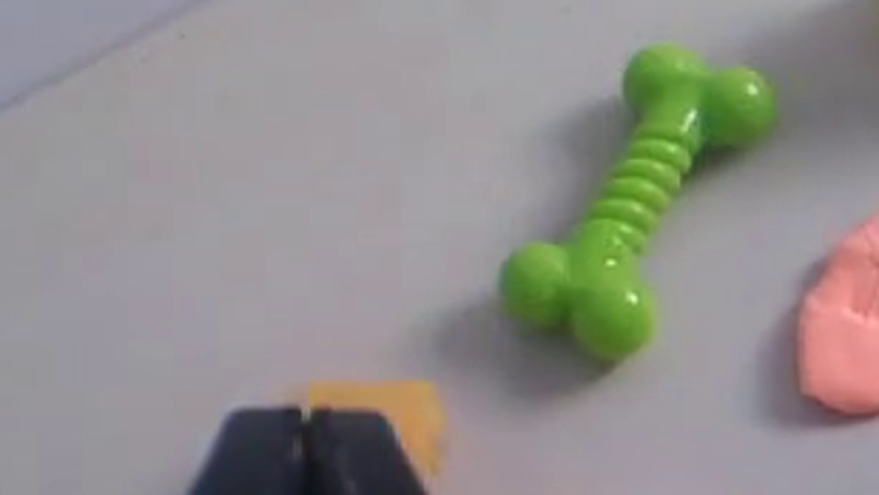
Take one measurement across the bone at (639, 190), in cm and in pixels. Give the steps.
Actual span ≈ 11.9 cm
Opposite edges: (558, 334), (709, 67)
Span in the image = √((709 - 558)² + (334 - 67)²) = 307 px
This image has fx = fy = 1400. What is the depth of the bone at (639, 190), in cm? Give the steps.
Depth = focal length · actual span / span in the image = 1400 · 11.9 / 307 = 54.3 cm
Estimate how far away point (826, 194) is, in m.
0.525
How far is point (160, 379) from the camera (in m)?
0.554
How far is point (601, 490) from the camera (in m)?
0.481
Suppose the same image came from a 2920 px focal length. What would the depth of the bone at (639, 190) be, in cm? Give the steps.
Depth = focal length · actual span / span in the image = 2920 · 11.9 / 307 = 113.2 cm
